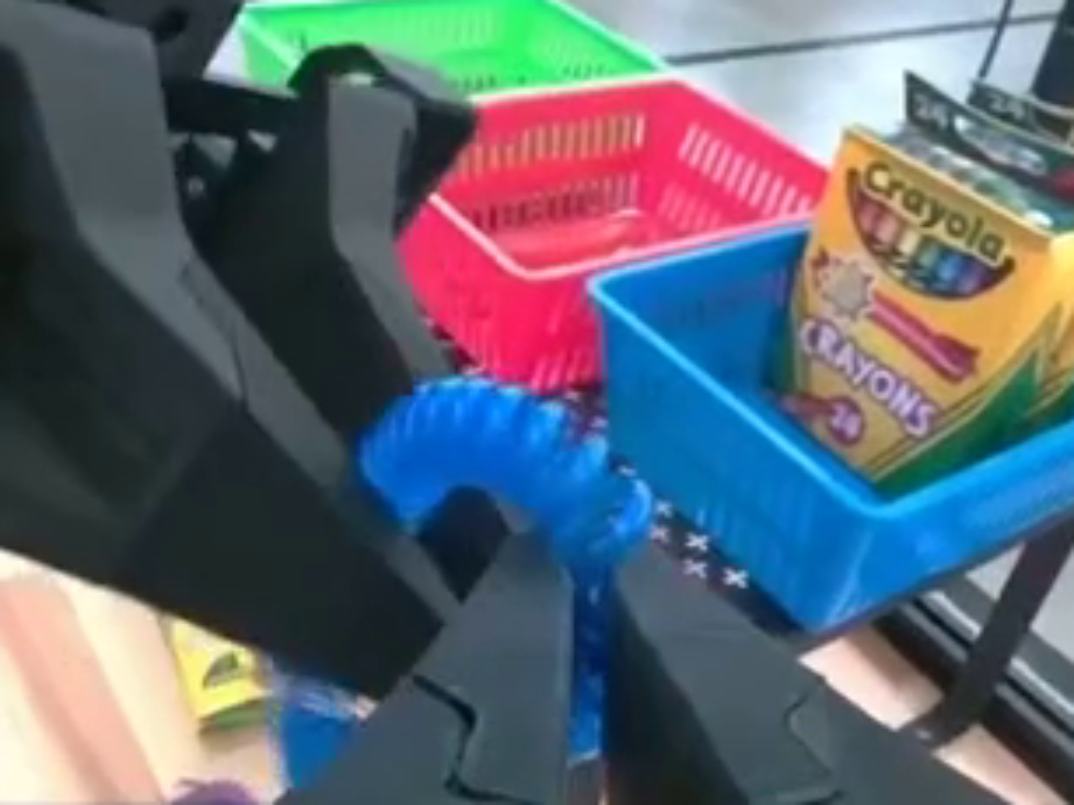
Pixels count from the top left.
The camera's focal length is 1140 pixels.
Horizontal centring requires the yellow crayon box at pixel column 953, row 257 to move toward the left.
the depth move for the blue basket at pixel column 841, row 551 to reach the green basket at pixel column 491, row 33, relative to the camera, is farther
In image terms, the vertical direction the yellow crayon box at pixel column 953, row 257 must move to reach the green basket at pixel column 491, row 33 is up.
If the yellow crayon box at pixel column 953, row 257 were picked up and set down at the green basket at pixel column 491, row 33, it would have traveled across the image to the left.
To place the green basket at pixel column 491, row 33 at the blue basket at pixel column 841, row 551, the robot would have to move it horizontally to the right in the image.
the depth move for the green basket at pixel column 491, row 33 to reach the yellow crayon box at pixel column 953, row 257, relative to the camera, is closer
